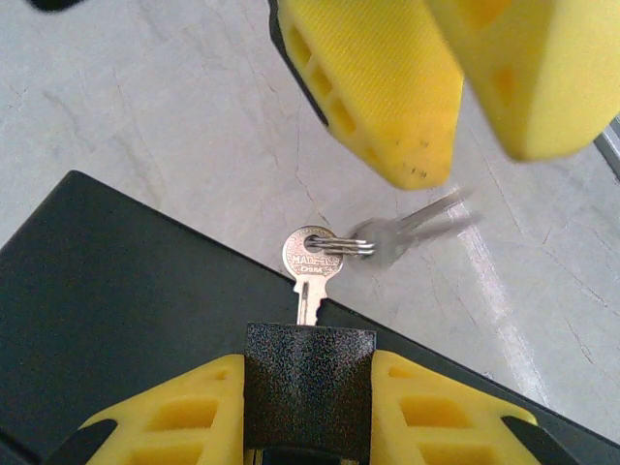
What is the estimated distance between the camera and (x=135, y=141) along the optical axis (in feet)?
1.117

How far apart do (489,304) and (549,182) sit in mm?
117

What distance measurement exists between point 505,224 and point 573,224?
0.052 meters

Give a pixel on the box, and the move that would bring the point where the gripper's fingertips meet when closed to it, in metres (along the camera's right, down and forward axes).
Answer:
(117, 292), offset (-0.055, -0.018, 0.017)

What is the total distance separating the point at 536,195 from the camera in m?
0.302

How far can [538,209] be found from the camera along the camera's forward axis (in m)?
0.297

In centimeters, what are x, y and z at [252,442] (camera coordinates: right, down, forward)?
(-1.1, 4.3, 7.9)

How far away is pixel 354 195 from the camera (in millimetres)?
310

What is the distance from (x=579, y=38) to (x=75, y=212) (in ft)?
0.434

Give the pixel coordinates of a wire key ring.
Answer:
[341,245]

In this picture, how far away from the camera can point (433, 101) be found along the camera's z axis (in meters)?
0.102

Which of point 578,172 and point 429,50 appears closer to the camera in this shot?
point 429,50

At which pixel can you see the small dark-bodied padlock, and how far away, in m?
(308,397), 0.082 m

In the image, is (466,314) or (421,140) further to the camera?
(466,314)

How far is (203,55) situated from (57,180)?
0.179 meters

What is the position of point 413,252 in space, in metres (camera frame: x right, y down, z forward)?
(0.083, 0.014, 0.290)

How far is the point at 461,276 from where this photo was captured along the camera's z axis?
0.282 meters

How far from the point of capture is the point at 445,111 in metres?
0.103

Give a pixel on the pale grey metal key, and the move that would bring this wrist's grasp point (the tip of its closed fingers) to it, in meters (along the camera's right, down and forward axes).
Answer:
(312, 264), offset (0.001, -0.027, 0.007)

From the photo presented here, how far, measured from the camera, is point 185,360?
10.2cm

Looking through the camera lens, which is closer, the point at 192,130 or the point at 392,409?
the point at 392,409
